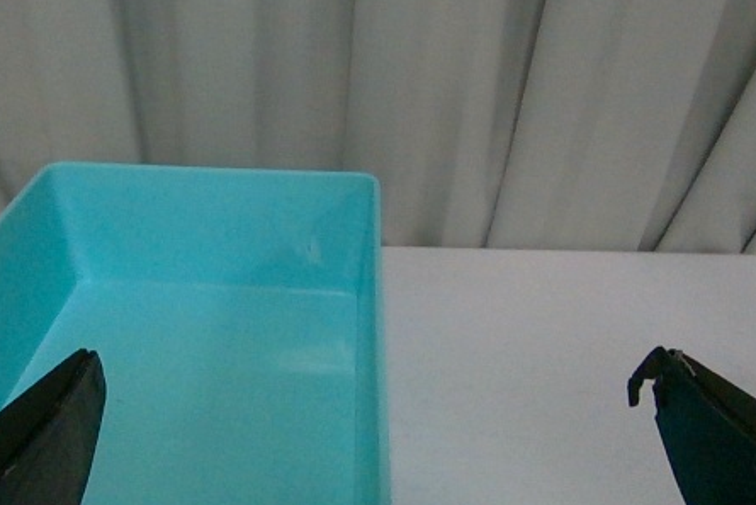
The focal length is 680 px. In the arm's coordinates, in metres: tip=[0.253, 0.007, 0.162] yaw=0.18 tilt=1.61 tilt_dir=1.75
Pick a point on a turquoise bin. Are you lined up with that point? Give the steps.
Turquoise bin: pixel (203, 356)
Spot straight below the gripper: below the picture
Error right in the picture: about -0.072 m
Error up in the picture: about 0.286 m
Picture right, in the arm's axes = (cos(yaw), sin(yaw)) = (cos(0.18), sin(0.18)) = (0.984, 0.179)
Picture up, in the arm's axes = (-sin(yaw), cos(yaw)) = (-0.179, 0.984)
Move = error right * picture right + error up * picture up = -0.072 * (0.984, 0.179) + 0.286 * (-0.179, 0.984) = (-0.122, 0.269) m
Target = tip + move = (0.253, 0.007) + (-0.122, 0.269) = (0.131, 0.276) m
Distance to move = sqrt((-0.122)^2 + 0.269^2) = 0.295 m
Lined up (within 0.02 m)? 0.295 >= 0.02, so no
